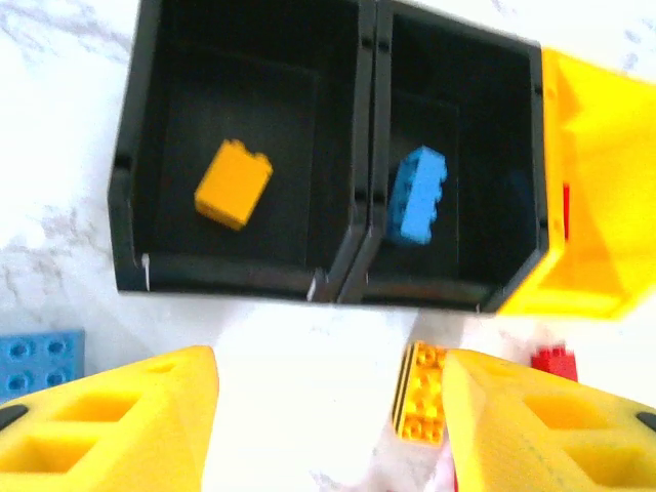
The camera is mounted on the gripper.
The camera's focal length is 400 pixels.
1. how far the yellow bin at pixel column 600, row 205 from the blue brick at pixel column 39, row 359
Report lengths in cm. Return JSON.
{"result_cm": 40.5}
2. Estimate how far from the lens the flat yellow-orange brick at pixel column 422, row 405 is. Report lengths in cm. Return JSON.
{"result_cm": 26.3}
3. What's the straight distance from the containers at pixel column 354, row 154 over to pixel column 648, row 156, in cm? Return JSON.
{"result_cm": 24.5}
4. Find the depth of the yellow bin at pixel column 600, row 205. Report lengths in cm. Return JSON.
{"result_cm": 33.0}
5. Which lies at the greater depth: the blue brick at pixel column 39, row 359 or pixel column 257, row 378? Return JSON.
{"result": "pixel column 257, row 378"}
